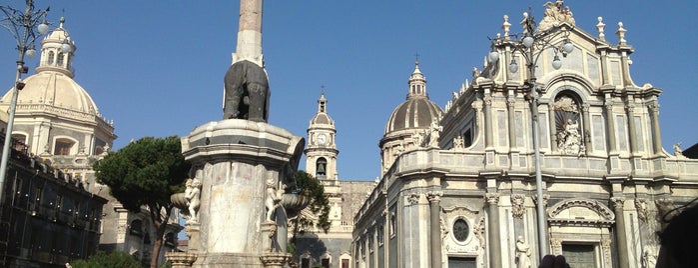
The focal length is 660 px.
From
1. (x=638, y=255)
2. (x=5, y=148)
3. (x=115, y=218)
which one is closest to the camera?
(x=5, y=148)

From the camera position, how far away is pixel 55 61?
61938mm

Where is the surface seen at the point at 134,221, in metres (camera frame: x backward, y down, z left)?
(-51.19, 6.77, 16.63)

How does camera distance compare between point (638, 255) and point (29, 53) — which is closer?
point (29, 53)

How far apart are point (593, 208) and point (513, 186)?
4650 millimetres

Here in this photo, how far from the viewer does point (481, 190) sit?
34.9m

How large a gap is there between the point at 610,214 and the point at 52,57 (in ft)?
167

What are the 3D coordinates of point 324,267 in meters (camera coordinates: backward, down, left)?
(-60.31, 12.17, 2.28)

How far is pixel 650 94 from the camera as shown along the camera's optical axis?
36.2 m

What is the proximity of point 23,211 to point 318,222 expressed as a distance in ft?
96.1

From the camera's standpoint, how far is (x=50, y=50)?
204 feet

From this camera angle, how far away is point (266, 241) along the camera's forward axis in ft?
42.0

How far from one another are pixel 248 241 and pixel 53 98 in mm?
50989

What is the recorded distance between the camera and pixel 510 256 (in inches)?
1315

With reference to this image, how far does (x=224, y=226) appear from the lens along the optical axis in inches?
508

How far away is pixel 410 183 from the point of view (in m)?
34.8

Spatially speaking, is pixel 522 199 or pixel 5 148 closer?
pixel 5 148

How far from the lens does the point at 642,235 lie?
113 feet

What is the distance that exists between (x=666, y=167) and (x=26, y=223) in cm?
3562

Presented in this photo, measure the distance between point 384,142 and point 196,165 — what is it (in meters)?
64.3

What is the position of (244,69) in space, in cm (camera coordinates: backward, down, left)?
(-1460, -142, 232)

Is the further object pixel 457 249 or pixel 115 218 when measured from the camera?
pixel 115 218

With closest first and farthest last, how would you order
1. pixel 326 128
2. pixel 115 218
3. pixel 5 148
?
pixel 5 148 → pixel 115 218 → pixel 326 128
